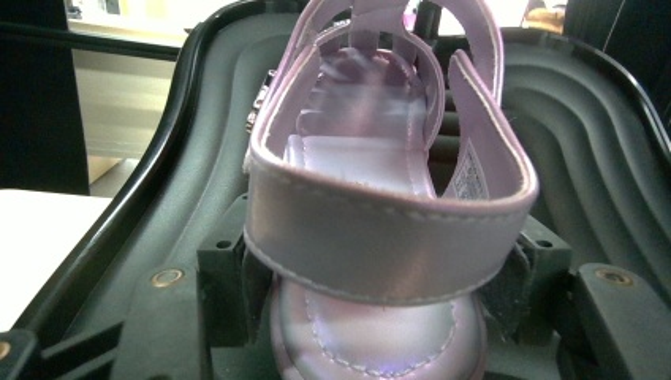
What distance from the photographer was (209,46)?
0.20m

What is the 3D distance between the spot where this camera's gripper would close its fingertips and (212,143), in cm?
9.1

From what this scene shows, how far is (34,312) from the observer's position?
102 mm

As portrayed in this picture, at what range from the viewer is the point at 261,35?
216mm

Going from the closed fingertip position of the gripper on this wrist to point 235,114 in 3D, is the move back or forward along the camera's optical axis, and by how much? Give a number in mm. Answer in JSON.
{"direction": "forward", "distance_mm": 64}

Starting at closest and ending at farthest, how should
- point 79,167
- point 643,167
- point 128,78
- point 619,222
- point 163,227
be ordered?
point 163,227 < point 619,222 < point 643,167 < point 79,167 < point 128,78

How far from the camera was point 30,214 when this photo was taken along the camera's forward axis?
1.153 feet

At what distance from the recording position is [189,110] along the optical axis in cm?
17.0

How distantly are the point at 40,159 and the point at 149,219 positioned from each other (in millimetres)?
1192

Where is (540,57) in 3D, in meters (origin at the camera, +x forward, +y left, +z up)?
(0.224, -0.134, 0.087)

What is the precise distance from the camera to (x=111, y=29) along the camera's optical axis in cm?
110.2

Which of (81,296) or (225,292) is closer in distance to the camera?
(225,292)

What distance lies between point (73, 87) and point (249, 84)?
1028 mm

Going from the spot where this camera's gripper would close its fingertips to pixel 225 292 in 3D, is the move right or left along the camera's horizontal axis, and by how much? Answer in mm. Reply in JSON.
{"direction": "left", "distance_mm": 33}

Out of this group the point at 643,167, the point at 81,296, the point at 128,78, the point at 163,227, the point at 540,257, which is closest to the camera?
the point at 540,257

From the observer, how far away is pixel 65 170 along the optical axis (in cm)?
103.9

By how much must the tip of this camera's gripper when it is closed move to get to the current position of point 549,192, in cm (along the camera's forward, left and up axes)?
(5.2, -9.4, 0.6)

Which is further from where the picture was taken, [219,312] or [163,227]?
[163,227]

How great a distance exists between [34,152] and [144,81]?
1.460 feet

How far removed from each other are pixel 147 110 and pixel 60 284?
1428mm

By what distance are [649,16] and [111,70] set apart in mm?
1663

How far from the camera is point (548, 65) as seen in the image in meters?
0.22

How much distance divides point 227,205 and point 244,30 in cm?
12.8

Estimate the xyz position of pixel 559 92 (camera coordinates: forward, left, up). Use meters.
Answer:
(0.208, -0.137, 0.060)

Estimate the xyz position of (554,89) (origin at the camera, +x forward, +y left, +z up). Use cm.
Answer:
(21.0, -13.4, 6.2)

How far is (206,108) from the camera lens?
0.18m

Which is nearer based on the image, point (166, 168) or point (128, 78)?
point (166, 168)
